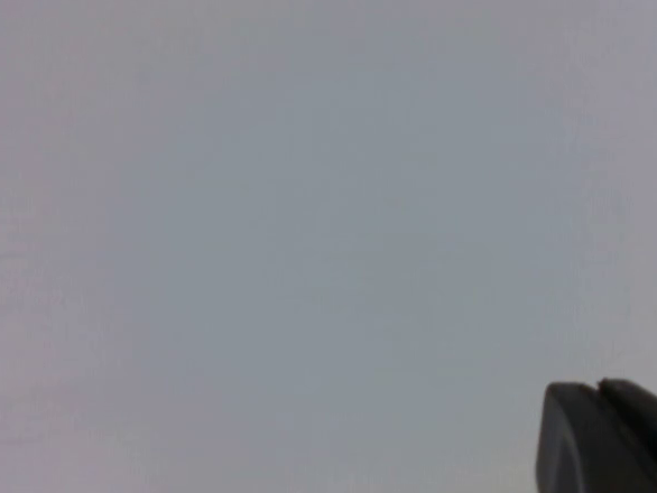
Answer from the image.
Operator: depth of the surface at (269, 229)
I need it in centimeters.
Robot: Around 52.0 centimeters.
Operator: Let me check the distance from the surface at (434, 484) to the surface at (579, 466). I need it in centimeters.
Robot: Around 52.8 centimeters.
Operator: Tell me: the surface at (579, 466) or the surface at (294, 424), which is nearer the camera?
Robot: The surface at (579, 466).
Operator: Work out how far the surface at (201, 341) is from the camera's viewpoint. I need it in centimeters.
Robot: Around 54.3 centimeters.
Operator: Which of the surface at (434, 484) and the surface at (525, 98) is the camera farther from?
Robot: The surface at (434, 484).
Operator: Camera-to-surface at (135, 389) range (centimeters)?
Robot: Around 55.2 centimeters.
